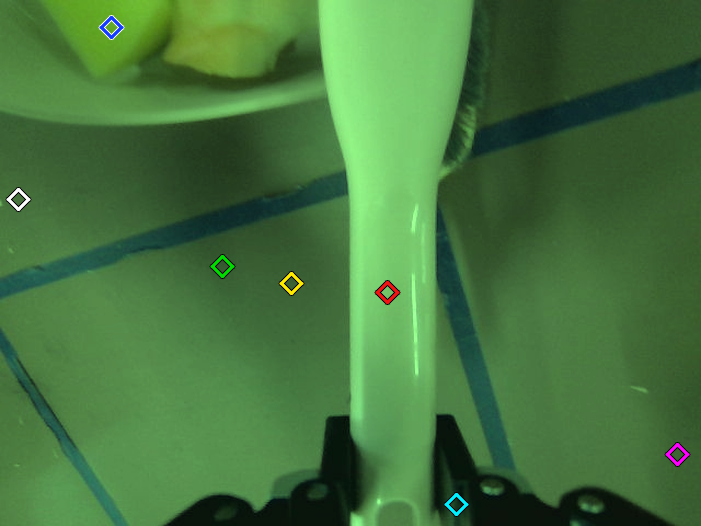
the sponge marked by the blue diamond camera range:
158 millimetres.
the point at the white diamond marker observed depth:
233 millimetres.
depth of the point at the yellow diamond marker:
226 millimetres.
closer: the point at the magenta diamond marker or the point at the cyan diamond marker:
The point at the cyan diamond marker.
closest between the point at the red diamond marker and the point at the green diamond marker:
The point at the red diamond marker.
